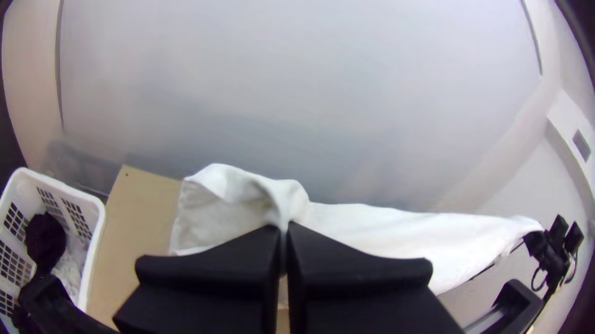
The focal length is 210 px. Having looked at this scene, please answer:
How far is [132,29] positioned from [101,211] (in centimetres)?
43.3

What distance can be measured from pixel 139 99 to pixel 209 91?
21.1 centimetres

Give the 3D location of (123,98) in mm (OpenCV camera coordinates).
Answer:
(-452, -206, 457)

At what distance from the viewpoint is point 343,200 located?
34.90 inches

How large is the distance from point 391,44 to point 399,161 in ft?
1.519

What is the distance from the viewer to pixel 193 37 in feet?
1.272

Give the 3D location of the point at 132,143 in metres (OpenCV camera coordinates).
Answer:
(-0.486, -0.089, 0.569)

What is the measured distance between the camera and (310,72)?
48.7 cm

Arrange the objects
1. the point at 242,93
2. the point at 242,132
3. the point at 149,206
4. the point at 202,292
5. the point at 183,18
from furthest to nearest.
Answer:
the point at 242,132 > the point at 242,93 > the point at 149,206 > the point at 183,18 > the point at 202,292

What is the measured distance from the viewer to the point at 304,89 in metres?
0.518

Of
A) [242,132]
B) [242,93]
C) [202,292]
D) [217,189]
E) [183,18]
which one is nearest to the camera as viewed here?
[202,292]

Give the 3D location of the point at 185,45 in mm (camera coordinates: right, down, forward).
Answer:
(-226, -293, 399)

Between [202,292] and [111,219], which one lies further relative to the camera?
[111,219]

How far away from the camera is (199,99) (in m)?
0.507

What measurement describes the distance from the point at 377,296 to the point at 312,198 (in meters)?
0.824

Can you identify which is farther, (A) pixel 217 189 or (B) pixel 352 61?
(B) pixel 352 61

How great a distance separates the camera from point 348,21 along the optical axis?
0.390 meters

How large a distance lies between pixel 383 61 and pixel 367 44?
6.9cm

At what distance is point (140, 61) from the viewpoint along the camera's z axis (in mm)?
397

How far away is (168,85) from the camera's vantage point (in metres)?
0.462

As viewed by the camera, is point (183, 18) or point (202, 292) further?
point (183, 18)

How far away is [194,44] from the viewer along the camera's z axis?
1.316 ft

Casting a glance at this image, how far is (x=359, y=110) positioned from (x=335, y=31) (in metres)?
0.244
